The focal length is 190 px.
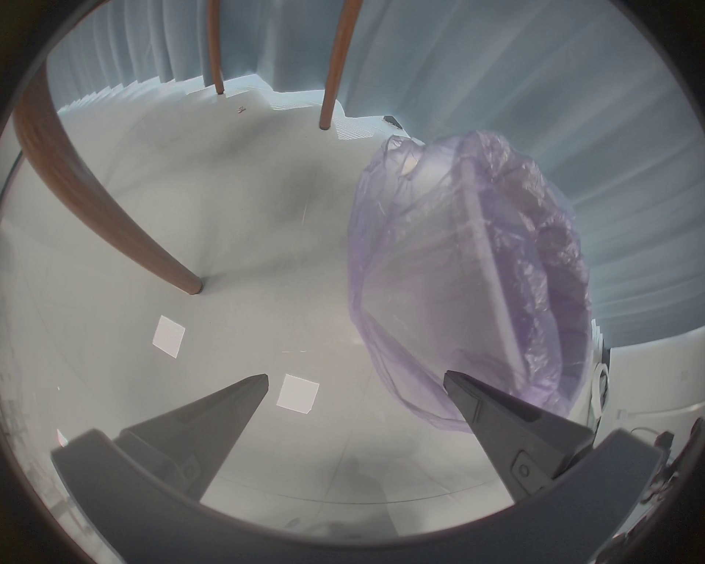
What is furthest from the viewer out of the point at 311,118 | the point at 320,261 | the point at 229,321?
the point at 311,118

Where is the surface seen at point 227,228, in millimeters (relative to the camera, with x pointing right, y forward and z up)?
(-202, 268, 89)

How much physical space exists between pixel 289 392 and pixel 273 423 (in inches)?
2.40

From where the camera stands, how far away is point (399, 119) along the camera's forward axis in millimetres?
382

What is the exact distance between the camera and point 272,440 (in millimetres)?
230

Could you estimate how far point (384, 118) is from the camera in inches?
16.73

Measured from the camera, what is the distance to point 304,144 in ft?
1.13

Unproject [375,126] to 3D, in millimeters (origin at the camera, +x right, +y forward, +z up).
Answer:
(61, 417, 415)

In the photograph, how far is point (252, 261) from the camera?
27.0cm

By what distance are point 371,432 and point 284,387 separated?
6.73 inches

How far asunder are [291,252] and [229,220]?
121mm

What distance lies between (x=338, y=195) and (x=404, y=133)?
0.33 meters

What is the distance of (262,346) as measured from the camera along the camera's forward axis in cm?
24.9

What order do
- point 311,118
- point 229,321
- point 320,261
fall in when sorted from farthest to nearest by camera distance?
1. point 311,118
2. point 320,261
3. point 229,321

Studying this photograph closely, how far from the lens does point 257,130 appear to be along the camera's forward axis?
0.32 m

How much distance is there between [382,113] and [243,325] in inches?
21.39

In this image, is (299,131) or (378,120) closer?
(299,131)

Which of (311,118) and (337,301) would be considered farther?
(311,118)

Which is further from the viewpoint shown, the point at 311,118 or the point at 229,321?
the point at 311,118

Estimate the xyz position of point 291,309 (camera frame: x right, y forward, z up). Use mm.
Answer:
(-91, 273, -39)

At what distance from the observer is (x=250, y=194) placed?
11.40 inches

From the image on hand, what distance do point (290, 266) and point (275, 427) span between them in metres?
0.25

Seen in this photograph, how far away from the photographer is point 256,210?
0.29m
